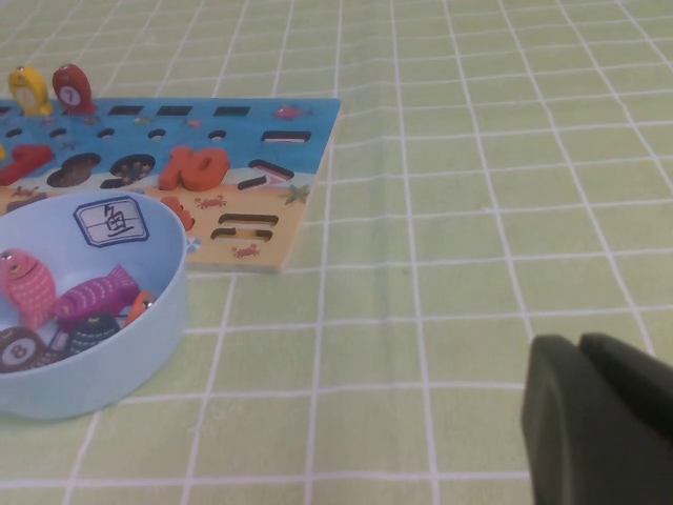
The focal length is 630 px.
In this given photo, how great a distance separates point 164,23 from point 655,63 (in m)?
0.423

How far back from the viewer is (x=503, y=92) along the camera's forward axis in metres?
0.442

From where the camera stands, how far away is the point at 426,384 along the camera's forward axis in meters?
0.269

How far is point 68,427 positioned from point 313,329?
0.374 feet

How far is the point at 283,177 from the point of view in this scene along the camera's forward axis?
0.389m

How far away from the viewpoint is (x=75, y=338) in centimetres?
29.6

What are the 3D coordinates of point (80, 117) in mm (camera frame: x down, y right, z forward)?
(-106, -184, 475)

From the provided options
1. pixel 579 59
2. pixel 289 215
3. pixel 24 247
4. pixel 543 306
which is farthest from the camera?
pixel 579 59

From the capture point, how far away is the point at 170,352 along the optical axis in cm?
28.9

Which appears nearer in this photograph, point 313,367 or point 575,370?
point 575,370

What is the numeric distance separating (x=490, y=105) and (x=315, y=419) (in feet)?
0.871

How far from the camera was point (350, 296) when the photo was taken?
0.313m

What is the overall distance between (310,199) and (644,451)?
1.018ft

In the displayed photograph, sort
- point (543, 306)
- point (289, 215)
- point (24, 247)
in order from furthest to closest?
point (289, 215) → point (24, 247) → point (543, 306)

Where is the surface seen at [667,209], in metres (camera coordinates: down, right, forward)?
(-0.026, 0.177, 0.335)

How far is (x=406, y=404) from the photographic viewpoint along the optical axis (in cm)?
26.3

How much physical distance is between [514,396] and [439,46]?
1.088 ft

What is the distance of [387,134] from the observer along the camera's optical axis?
0.420 metres

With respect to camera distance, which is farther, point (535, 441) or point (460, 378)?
point (460, 378)

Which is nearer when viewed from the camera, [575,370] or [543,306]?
[575,370]

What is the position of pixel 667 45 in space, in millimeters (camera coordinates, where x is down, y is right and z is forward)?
(-156, 247, 466)

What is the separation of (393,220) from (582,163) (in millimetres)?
118

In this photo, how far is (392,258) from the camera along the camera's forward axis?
331mm
